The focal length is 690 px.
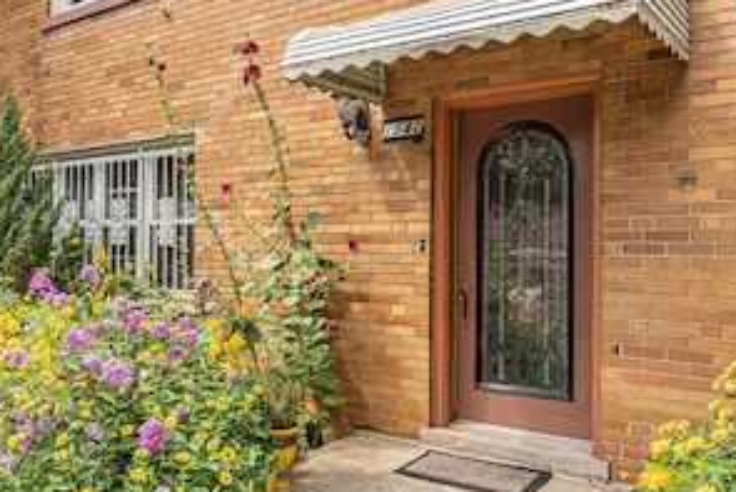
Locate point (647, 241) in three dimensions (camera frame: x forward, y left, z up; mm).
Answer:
(4618, -1778, 45)

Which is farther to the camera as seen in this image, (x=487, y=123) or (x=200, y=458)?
(x=487, y=123)

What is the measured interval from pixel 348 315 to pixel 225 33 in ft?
10.1

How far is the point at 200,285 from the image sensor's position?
18.2 feet

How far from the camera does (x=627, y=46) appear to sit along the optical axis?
4637 mm

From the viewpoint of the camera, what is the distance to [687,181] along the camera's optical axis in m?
4.49

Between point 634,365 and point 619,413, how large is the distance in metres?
0.33

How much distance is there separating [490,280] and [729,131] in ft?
6.42

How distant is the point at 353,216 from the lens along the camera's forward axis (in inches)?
229

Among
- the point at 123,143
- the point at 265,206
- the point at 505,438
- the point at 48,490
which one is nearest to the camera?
the point at 48,490

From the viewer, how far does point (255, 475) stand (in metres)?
3.99

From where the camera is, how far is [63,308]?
14.5ft

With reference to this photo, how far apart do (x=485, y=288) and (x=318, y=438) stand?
5.88 ft

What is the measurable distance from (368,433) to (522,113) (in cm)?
284

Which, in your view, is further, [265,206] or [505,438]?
[265,206]

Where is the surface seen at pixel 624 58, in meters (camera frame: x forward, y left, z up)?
(4.65, -1.67, 1.25)

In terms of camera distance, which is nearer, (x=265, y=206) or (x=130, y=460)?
(x=130, y=460)

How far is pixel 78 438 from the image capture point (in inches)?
139

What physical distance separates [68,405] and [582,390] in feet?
11.4

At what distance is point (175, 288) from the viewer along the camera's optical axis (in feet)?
24.0

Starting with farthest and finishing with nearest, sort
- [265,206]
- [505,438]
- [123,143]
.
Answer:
[123,143]
[265,206]
[505,438]

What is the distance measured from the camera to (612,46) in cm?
469

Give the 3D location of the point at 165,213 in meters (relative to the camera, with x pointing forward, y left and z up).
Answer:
(7.49, 2.28, 0.37)
